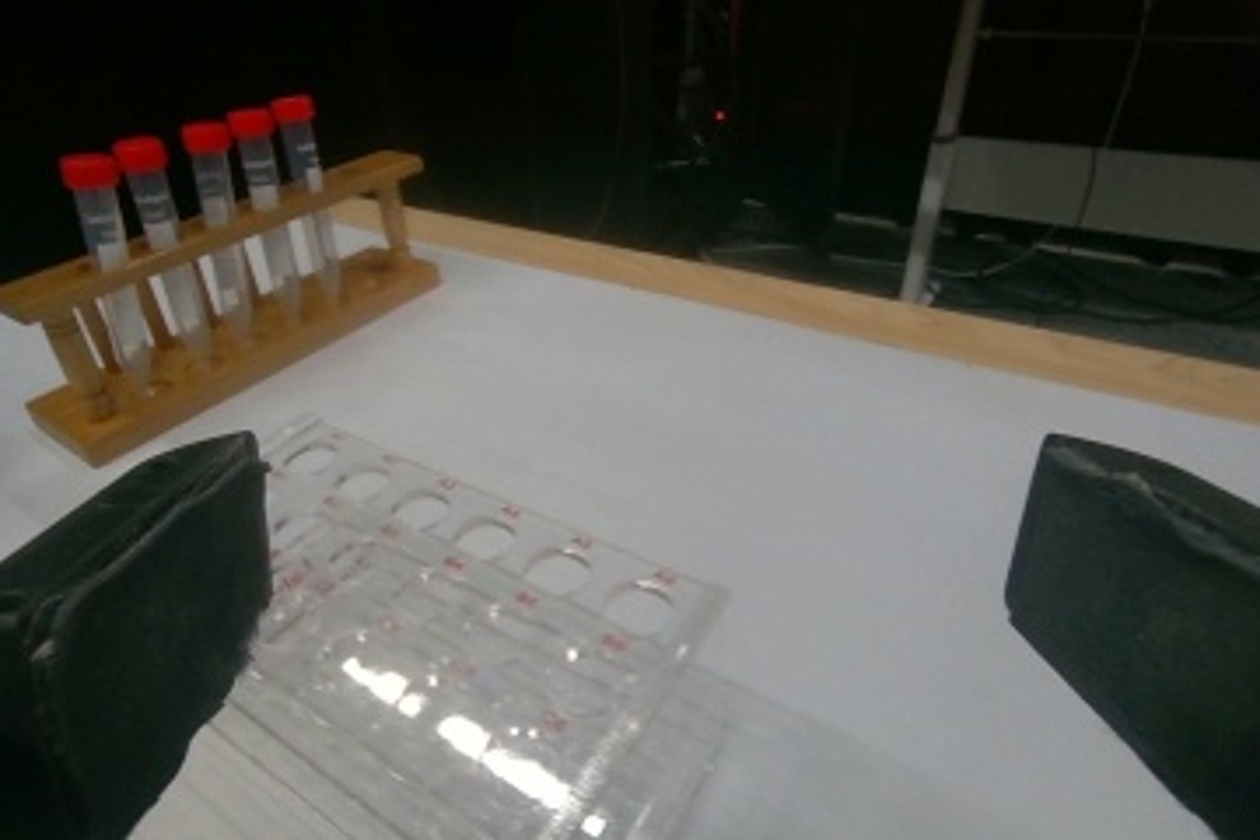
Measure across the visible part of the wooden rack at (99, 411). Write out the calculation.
Physical size ~ 8.7 cm
Opposite edges: (202, 221), (258, 380)
Apparent size = sqrt((258 - 202)**2 + (380 - 221)**2) = 169 px
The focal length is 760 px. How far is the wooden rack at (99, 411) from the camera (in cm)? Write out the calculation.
Depth = focal length * physical size / apparent size = 760 * 8.7 / 169 = 39.1 cm
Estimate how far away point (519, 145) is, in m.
1.65
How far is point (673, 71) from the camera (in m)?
1.93
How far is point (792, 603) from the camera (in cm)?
27.1
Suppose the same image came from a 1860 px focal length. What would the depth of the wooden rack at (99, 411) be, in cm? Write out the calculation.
Depth = focal length * physical size / apparent size = 1860 * 8.7 / 169 = 95.8 cm
